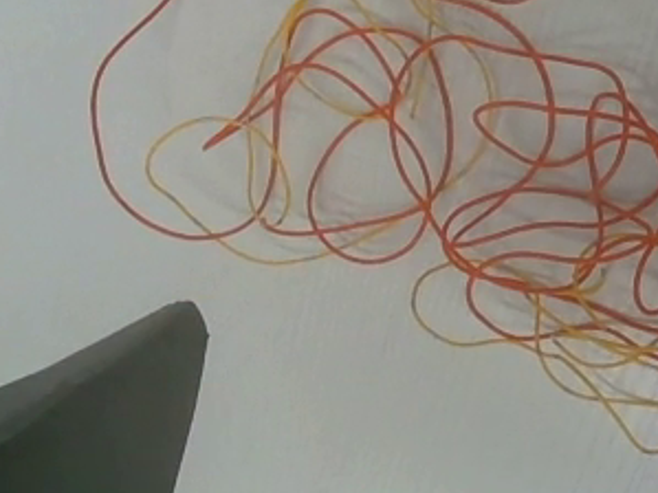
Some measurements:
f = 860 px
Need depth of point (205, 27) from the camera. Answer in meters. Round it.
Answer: 0.36 m.
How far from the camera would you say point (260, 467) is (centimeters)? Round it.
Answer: Depth: 38 cm.
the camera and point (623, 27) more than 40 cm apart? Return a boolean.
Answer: false
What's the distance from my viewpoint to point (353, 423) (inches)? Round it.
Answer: 14 in, roughly.
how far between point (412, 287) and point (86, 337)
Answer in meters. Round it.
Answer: About 0.17 m apart.
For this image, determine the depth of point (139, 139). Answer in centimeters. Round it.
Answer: It's roughly 38 cm from the lens.
